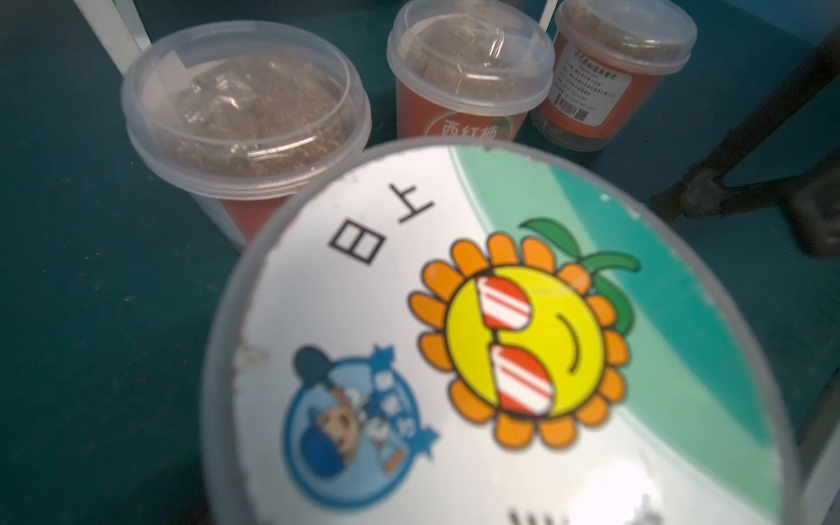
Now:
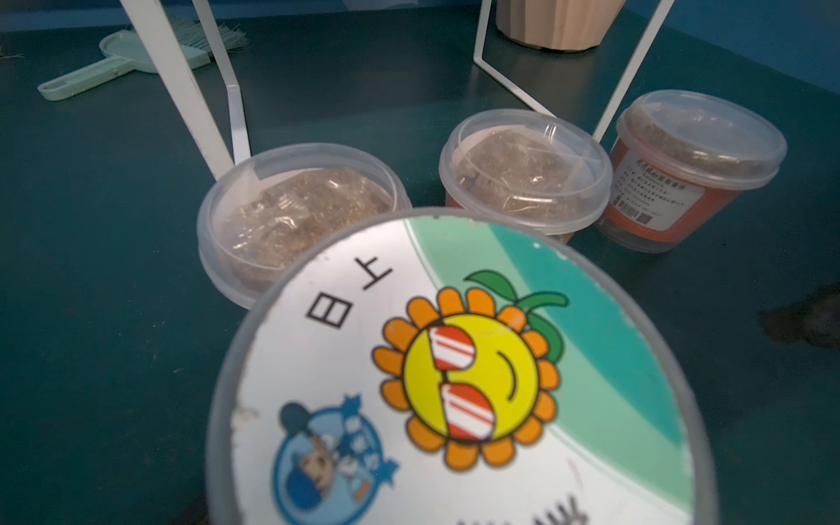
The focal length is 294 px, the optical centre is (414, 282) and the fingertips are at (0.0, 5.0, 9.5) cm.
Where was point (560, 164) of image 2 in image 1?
[507, 44]
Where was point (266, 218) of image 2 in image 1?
[206, 99]
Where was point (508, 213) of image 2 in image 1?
[461, 95]
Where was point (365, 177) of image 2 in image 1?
[309, 62]
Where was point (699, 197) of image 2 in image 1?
[628, 86]
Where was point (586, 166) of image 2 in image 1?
[531, 46]
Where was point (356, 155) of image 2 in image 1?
[301, 37]
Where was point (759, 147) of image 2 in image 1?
[676, 31]
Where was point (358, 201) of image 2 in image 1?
[307, 84]
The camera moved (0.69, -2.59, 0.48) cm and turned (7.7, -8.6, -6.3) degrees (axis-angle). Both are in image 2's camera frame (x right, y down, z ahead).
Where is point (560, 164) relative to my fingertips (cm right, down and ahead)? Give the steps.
Match in image 1: (507, 44)
Lens distortion: small, but non-square pixels can throw off triangulation
Depth by eye ≈ 13.3 cm
Right of the camera ≈ 6.6 cm
Down from the camera ≈ -5.0 cm
From the fingertips = (right, down, depth) − fingertips = (6.6, -5.0, 13.3) − (0.0, 5.0, 9.5) = (6.6, -10.0, 3.8) cm
Between the fingers? no
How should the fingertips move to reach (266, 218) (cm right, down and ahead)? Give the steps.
Match in image 1: (206, 99)
Lens distortion: small
Corrected for the turn = (206, 99) rotated by (-7.7, 8.6, 6.3) degrees = (293, 146)
Shift in y = 146 − 218 = -72 px
Pixels from centre = 146 − 282 = -136 px
Depth = (focal length × move down − pixels from centre × move ahead) ÷ shift = (294 × (-2.59) − (-136) × 0.48) ÷ (-72) = (-761.46 − (-65.28)) ÷ (-72) = -696.18 ÷ (-72) = 9.7 cm
Right of the camera = (x − centre x) × depth ÷ focal length = (266 − 414) × 9.7 ÷ 294 = -4.9 cm
Down from the camera = (y − centre y) × depth ÷ focal length = (218 − 282) × 9.7 ÷ 294 = -2.1 cm
From the fingertips = (right, down, depth) − fingertips = (-4.9, -2.1, 9.7) − (0.0, 5.0, 9.5) = (-4.9, -7.1, 0.2) cm
Between the fingers? no
